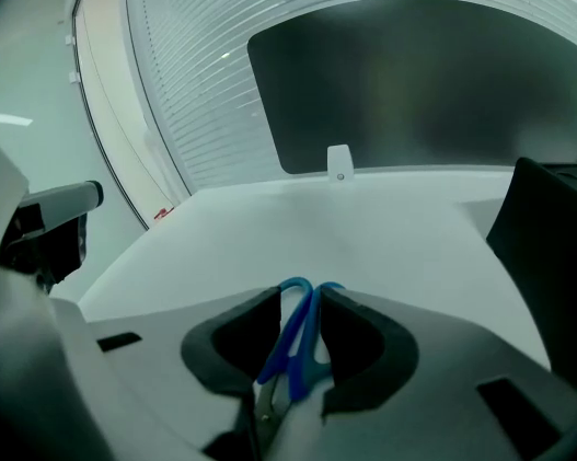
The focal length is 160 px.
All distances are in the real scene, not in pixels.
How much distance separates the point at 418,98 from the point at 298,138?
186 mm

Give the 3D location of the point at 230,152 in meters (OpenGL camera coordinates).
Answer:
(-0.135, 0.174, -0.341)

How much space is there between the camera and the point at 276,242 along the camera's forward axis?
0.604 ft

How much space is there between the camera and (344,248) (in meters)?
0.150

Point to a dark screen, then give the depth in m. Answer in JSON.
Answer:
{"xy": [434, 84], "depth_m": 0.113}

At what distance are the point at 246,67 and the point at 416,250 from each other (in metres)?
0.369

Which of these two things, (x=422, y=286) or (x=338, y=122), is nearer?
(x=422, y=286)

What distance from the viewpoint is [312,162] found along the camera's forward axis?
25.9 cm

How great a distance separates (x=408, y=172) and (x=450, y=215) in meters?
0.109

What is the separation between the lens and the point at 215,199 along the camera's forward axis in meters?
0.349

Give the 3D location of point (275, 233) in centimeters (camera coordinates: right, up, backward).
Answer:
(-1.6, -0.4, -19.7)

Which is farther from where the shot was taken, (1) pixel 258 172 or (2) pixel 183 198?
(2) pixel 183 198

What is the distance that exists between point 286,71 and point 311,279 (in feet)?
0.875

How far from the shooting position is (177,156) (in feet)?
1.343

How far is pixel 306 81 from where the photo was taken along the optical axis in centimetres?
17.3

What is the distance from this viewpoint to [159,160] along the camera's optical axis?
126.7 cm

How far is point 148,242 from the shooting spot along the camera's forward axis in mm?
290

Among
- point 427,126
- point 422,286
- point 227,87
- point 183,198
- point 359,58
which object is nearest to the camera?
point 422,286

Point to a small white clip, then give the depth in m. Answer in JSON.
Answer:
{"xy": [338, 163], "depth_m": 0.236}
